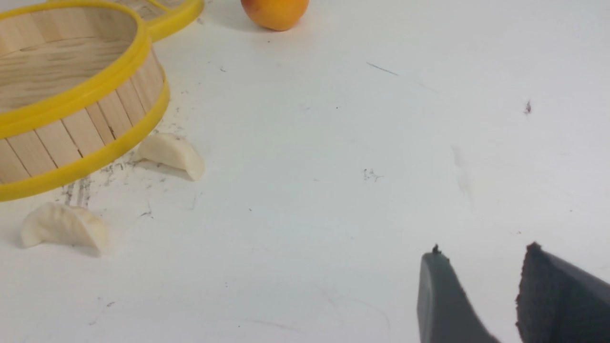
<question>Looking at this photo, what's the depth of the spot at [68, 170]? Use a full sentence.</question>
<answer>Looking through the camera, the spot at [68, 170] is about 336 millimetres away.</answer>
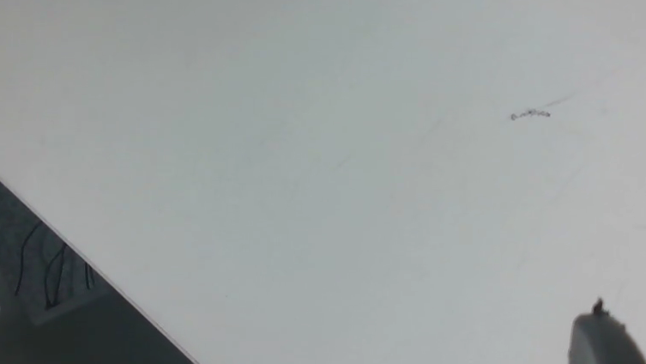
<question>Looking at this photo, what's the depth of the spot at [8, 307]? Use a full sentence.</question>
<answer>Looking through the camera, the spot at [8, 307] is about 591 millimetres away.</answer>
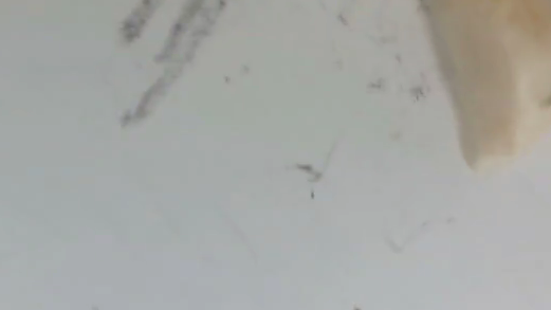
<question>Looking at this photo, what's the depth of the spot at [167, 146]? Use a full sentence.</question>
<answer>Looking through the camera, the spot at [167, 146] is about 244 millimetres away.</answer>
